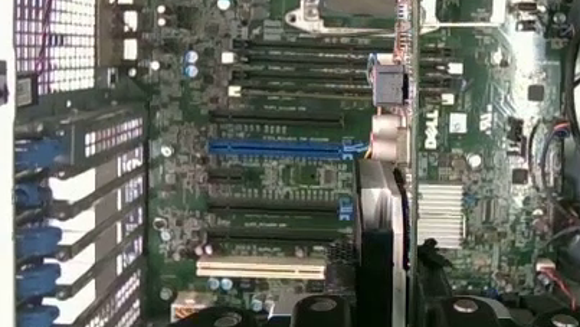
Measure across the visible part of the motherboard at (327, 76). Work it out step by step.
Actual size ≈ 28.8 cm
Endpoints: (133, 76), (559, 76)
Size in the image = 559 - 133 = 426 px
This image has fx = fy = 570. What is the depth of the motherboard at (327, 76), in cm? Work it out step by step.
Distance from the camera = focal length · actual size / size in the image = 570 · 28.8 / 426 = 38.5 cm
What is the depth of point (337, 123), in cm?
38.0
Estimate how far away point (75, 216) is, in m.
0.288
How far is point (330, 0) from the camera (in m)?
0.379
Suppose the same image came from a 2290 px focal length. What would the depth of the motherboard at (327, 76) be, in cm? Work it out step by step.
Distance from the camera = focal length · actual size / size in the image = 2290 · 28.8 / 426 = 154.8 cm
